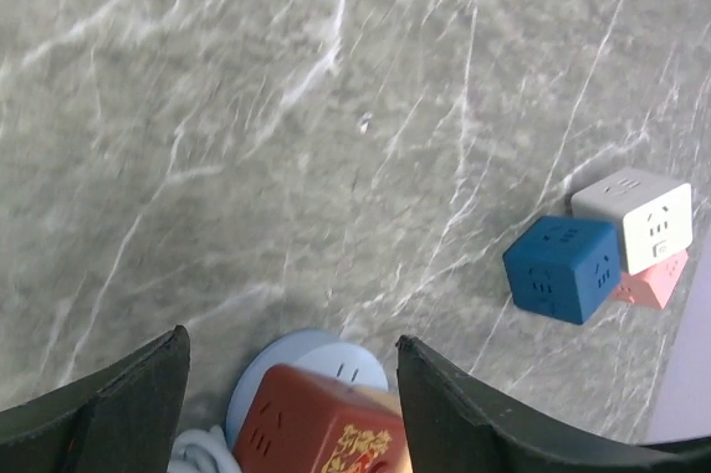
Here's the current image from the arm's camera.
[INFO] deeper object, the blue cube at (x=563, y=267) vs the pink cube at (x=649, y=288): The pink cube.
[INFO] width of the blue cube at (x=563, y=267) in scene: 8.9cm.
